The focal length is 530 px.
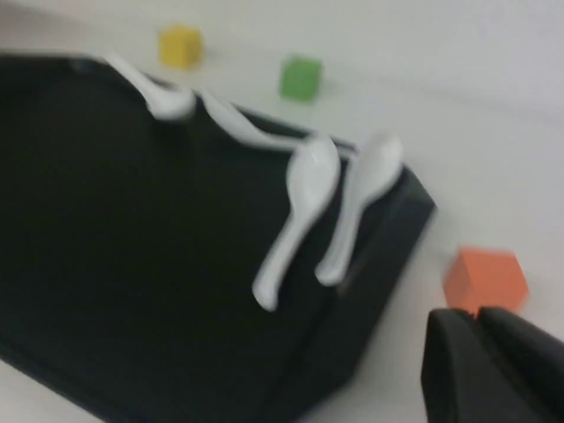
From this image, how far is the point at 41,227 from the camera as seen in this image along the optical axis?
35.4 cm

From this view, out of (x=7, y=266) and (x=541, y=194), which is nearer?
(x=7, y=266)

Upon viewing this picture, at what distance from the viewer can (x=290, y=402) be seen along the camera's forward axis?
26.3 centimetres

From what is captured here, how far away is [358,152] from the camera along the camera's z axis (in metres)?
0.410

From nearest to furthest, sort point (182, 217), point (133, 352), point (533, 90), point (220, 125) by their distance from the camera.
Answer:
point (133, 352) → point (182, 217) → point (220, 125) → point (533, 90)

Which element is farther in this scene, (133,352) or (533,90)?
(533,90)

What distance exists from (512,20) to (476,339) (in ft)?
1.683

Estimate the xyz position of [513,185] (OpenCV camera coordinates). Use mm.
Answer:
(192, -22, 459)

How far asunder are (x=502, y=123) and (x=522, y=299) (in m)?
0.285

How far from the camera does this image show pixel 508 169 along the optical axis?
1.570 ft

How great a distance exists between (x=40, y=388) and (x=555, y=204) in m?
0.397

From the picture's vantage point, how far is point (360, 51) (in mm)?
598

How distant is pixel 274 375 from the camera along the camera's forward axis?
11.26 inches

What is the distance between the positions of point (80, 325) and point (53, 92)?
0.287 meters

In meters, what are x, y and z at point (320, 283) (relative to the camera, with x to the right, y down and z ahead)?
(0.024, 0.046, 0.342)

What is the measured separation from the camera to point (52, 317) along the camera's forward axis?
29.9cm

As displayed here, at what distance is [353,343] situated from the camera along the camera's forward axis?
29.1cm

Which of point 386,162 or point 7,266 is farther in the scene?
point 386,162

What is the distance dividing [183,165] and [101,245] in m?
0.108

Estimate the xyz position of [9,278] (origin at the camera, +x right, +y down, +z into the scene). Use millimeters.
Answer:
(-167, 41, 317)

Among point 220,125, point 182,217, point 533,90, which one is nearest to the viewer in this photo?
point 182,217

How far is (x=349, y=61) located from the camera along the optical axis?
1.994 ft

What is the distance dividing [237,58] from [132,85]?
0.142 metres
